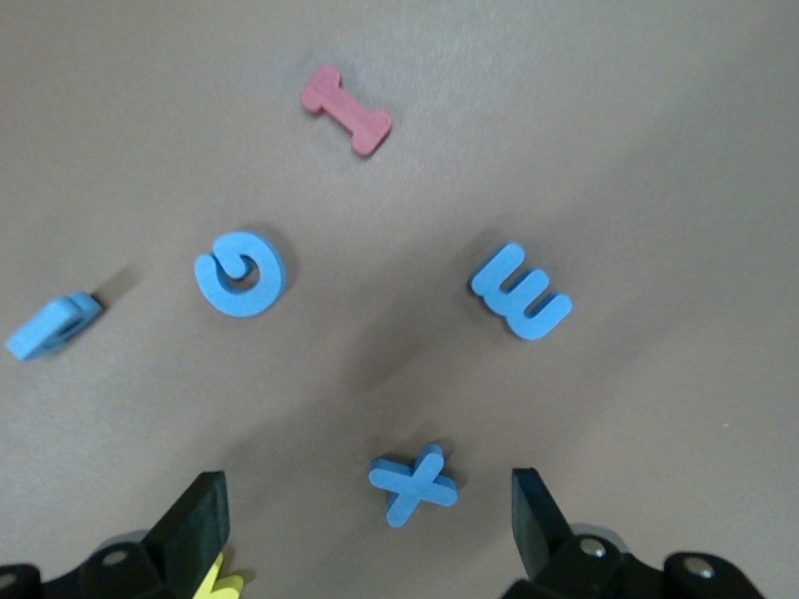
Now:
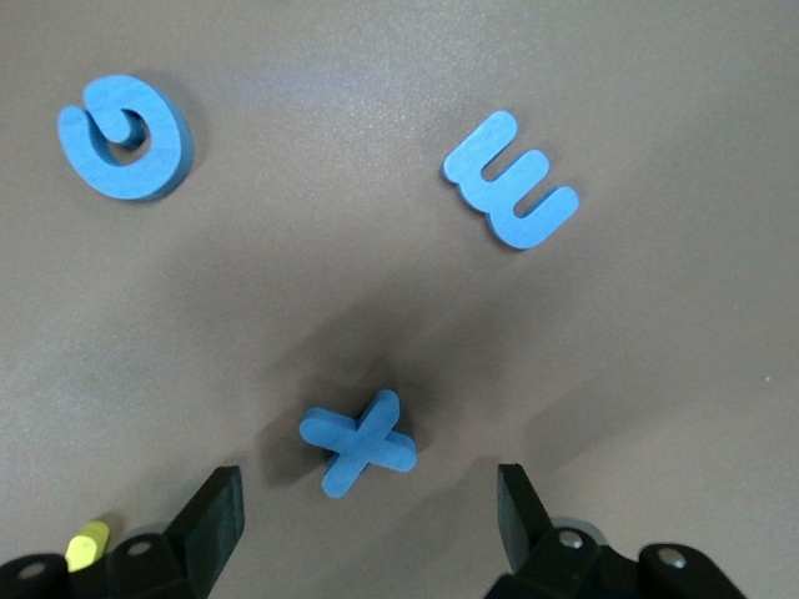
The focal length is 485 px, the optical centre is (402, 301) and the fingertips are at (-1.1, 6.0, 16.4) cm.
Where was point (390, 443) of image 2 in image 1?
[437, 485]
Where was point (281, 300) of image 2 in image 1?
[353, 381]
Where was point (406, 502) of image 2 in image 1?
[449, 528]
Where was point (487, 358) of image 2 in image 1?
[509, 419]
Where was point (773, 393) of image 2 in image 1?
[733, 436]
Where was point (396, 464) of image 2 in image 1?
[442, 501]
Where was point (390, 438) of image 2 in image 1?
[436, 481]
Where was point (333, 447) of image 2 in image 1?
[394, 489]
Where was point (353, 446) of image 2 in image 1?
[409, 487]
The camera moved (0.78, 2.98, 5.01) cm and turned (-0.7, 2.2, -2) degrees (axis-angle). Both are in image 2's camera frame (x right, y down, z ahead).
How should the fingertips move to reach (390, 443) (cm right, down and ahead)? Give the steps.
In image 1: (437, 485)
Lens distortion: small
Without the rotation = (437, 485) rotated by (0.7, -2.2, 2) degrees = (412, 479)
Shift in y = 479 − 443 = 36 px
Pixels from centre = 479 − 301 = 178 px
Depth = (focal length × move down − pixels from centre × move ahead) / shift = (485 × 2.98 − 178 × 5.01) / 36 = (1445.3 − 891.78) / 36 = 553.52 / 36 = 15.4 cm
Right of the camera = (x − centre x) × depth / focal length = (390 − 402) × 15.4 / 485 = -0.4 cm
Down from the camera = (y − centre y) × depth / focal length = (443 − 301) × 15.4 / 485 = 4.5 cm
Offset = (right, down, depth) − fingertips = (-0.4, 4.5, 15.4) − (-1.1, 6.0, 16.4) = (0.7, -1.5, -1.0) cm
Between the fingers? maybe
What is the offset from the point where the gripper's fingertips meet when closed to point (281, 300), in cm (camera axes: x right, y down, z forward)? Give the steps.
In image 1: (353, 381)
Lens distortion: small
Without the rotation = (353, 381) rotated by (0.7, -2.2, 2) degrees = (332, 373)
Shift in y = 373 − 300 = 73 px
Pixels from centre = 373 − 301 = 72 px
Depth = (focal length × move down − pixels from centre × move ahead) / shift = (485 × 2.98 − 72 × 5.01) / 73 = (1445.3 − 360.72) / 73 = 1084.58 / 73 = 14.9 cm
Right of the camera = (x − centre x) × depth / focal length = (281 − 402) × 14.9 / 485 = -3.7 cm
Down from the camera = (y − centre y) × depth / focal length = (300 − 301) × 14.9 / 485 = 0.0 cm
Offset = (right, down, depth) − fingertips = (-3.7, 0.0, 14.9) − (-1.1, 6.0, 16.4) = (-2.6, -6.0, -1.5) cm
Between the fingers? no
